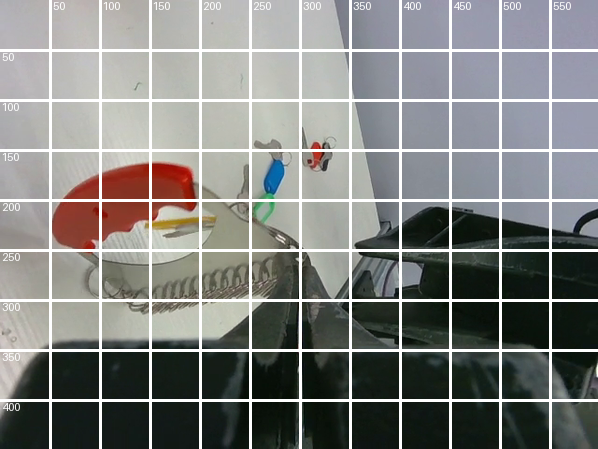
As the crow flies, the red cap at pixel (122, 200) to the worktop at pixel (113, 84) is 14 cm.
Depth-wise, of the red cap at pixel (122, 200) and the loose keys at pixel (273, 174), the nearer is the red cap.
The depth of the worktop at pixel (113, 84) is 24 cm.
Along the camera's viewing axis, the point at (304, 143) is 49 cm out.
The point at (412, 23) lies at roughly 66 cm from the camera.
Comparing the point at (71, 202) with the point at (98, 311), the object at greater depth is the point at (98, 311).
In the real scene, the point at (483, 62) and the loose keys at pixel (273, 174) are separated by 48 cm, point to point.
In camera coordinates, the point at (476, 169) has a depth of 71 cm.
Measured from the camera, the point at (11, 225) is 18 cm away.
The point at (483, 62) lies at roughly 64 cm from the camera.
